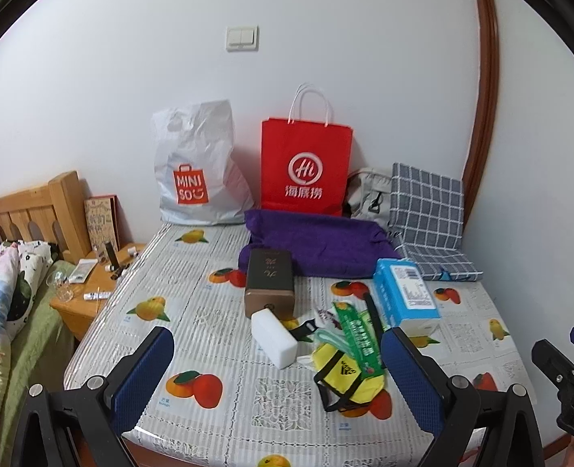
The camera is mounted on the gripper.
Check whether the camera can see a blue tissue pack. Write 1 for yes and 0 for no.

1

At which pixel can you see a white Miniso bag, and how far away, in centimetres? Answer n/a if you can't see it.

<197, 171>, 53.3 centimeters

